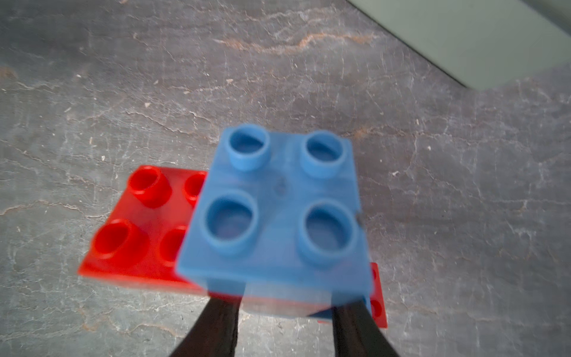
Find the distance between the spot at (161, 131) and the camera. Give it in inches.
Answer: 8.3
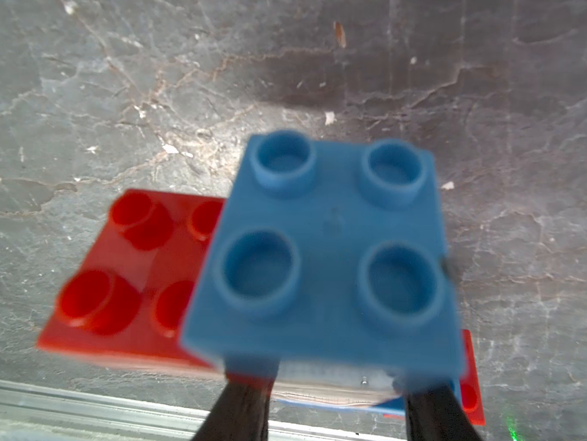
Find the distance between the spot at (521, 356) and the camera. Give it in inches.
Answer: 6.2
